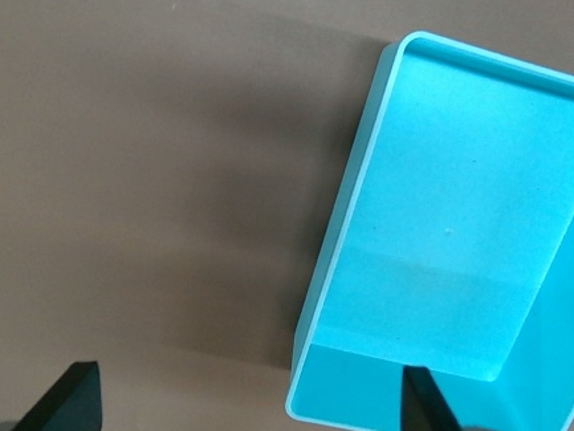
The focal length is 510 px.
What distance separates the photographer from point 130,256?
0.491 m

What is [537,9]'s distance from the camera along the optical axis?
16.37 inches

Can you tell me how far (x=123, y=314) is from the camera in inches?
20.23

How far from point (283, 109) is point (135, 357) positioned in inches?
11.60

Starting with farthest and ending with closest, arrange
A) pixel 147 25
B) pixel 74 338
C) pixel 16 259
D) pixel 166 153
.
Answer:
pixel 74 338 → pixel 16 259 → pixel 166 153 → pixel 147 25

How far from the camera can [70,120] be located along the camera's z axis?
1.457ft

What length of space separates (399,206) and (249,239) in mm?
143

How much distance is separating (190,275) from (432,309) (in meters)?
0.242

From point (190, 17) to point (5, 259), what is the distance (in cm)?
28.8

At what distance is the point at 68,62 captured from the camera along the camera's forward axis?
427mm

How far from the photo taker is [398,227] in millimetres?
484

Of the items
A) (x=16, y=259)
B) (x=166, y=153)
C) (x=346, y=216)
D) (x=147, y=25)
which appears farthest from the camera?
(x=16, y=259)

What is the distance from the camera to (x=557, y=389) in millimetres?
457

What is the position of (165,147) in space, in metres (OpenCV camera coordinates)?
(-0.108, -0.060, 0.454)

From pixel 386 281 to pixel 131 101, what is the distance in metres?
0.290

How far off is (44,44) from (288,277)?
11.76 inches

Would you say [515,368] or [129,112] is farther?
[515,368]

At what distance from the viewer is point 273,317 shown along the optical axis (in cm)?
51.7

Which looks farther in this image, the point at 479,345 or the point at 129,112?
the point at 479,345

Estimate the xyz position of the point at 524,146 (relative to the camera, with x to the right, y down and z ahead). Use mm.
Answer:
(214, -62, 457)

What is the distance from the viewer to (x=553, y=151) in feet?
1.505

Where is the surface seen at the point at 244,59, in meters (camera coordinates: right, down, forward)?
(-0.036, -0.132, 0.427)

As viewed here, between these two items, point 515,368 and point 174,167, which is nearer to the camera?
point 174,167
